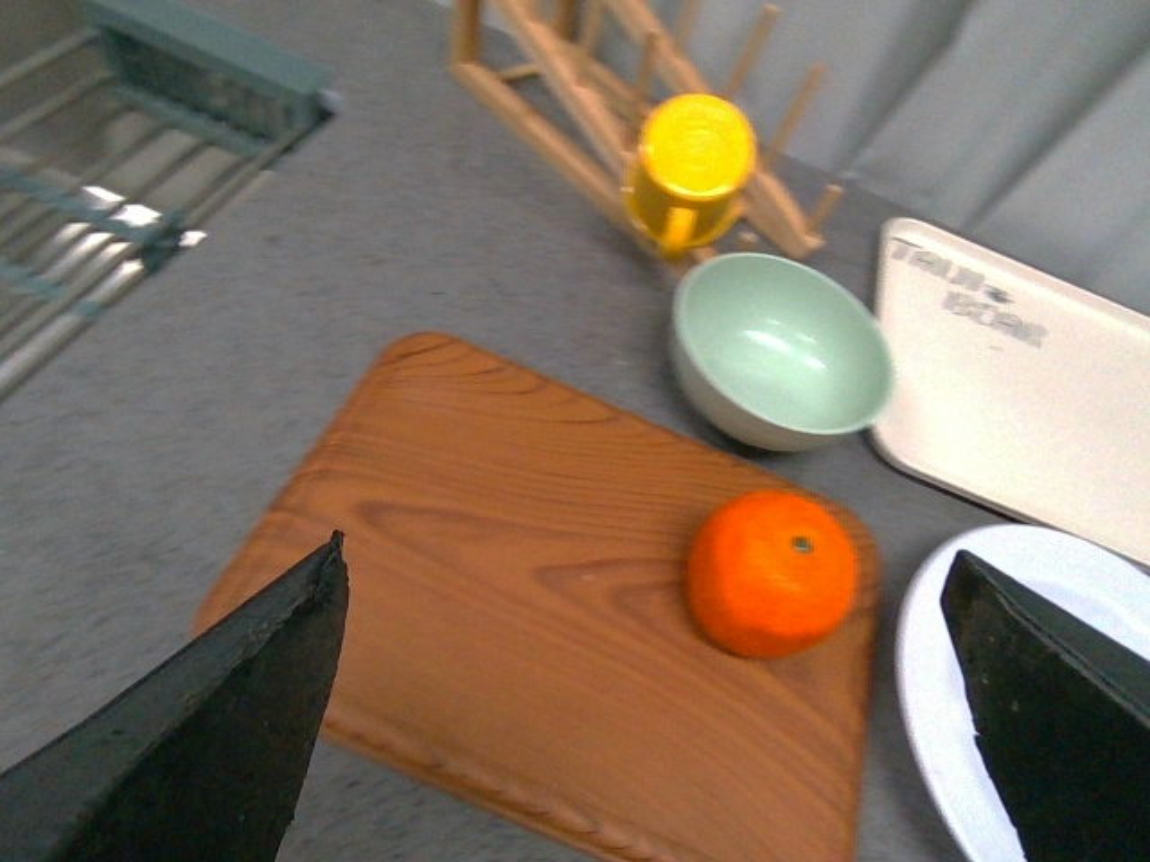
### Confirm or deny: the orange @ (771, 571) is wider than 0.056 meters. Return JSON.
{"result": true}

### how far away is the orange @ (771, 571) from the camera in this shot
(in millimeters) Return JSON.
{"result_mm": 305}

